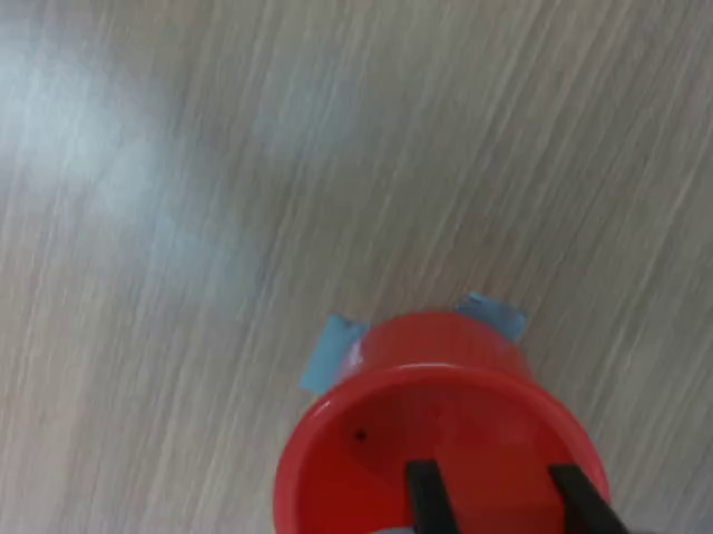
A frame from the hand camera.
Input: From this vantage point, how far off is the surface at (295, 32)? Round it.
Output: Judging by eye, the surface at (295, 32) is 9 inches from the camera.
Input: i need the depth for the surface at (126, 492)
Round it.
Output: Looking through the camera, the surface at (126, 492) is about 11 inches away.
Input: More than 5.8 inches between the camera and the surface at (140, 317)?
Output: Yep
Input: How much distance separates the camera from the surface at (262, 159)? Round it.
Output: The camera sees the surface at (262, 159) at a depth of 10 inches.
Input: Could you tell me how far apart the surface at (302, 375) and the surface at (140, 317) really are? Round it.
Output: Straight-line distance, the surface at (302, 375) to the surface at (140, 317): 3 inches.
